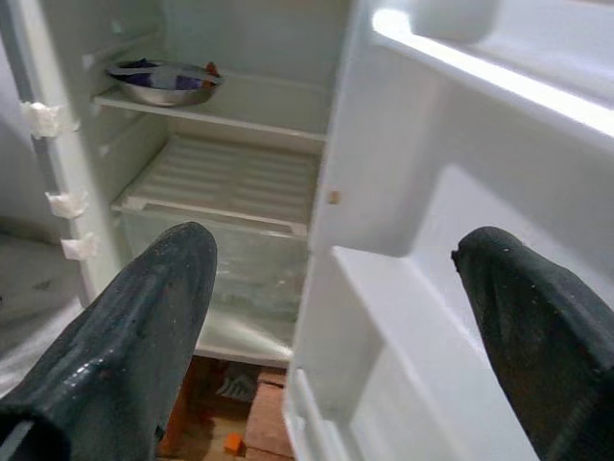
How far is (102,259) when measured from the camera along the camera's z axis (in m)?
0.596

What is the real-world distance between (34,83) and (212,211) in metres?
0.286

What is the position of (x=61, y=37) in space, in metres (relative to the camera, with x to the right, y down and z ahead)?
(-0.268, -0.208, 0.423)

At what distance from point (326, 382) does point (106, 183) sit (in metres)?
0.425

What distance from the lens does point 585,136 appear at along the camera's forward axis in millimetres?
177

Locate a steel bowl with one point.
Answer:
(165, 81)

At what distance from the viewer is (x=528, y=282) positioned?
0.072 m

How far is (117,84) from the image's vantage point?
1.754ft

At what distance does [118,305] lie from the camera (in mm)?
63

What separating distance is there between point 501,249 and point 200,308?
0.069 m

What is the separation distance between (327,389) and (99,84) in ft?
1.669

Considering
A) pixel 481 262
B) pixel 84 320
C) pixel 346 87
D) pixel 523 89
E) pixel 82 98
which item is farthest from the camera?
pixel 82 98

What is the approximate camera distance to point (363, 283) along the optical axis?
0.381 metres

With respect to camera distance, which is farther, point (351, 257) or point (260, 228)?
point (260, 228)

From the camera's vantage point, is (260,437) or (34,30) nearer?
(34,30)

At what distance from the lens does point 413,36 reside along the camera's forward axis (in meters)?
0.294

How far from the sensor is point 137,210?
0.618 m

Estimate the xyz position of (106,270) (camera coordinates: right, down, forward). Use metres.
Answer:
(-0.317, 0.071, 0.615)
